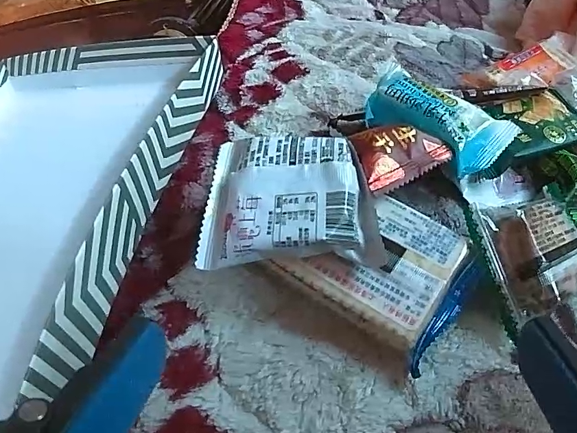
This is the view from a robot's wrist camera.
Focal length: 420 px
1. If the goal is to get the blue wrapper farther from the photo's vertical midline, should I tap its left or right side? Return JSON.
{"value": "left"}
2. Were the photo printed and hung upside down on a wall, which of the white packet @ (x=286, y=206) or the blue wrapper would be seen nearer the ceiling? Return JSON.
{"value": "the white packet"}
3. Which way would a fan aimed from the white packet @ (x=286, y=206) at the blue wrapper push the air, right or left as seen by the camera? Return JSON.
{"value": "right"}
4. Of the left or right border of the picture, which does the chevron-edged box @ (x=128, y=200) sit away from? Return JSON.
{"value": "right"}
